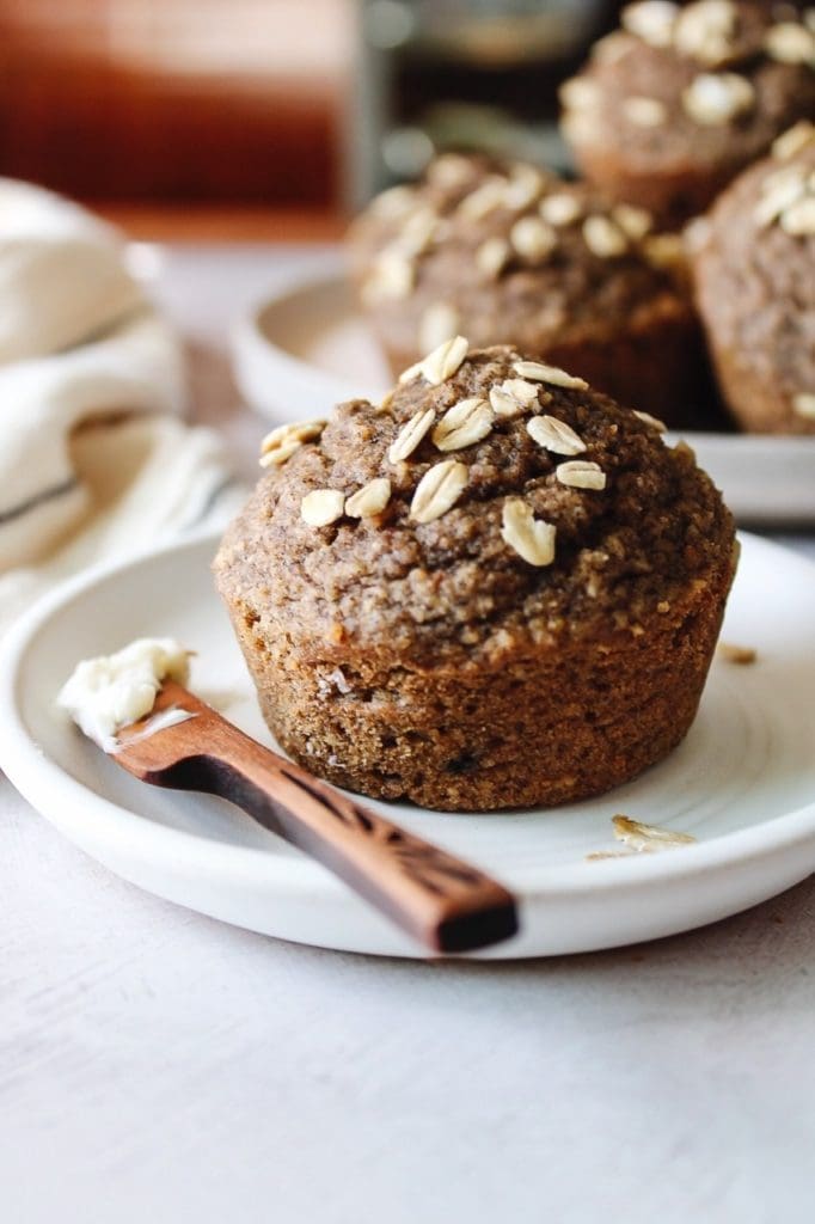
Query: how far away is the butter smear on knife from the camera in this shot
Result: Along the camera's viewing axis, the butter smear on knife is 33.5 cm out.
Query: How far does the wooden knife handle lie from the point of view of this shot?
Result: The wooden knife handle lies at roughly 27.8 cm from the camera.
Query: How far back from the lens is the buckwheat muffin near (479, 587)?
Result: The distance from the camera to the buckwheat muffin near (479, 587) comes out to 30.6 cm.
Query: What gripper opening do I need for the buckwheat muffin near (479, 587)?
Result: A gripper closing on the buckwheat muffin near (479, 587) needs an opening of about 7.4 cm.
Query: What's the minimum gripper opening that fits around the butter smear on knife?
Result: The width across the butter smear on knife works out to 1.4 cm.
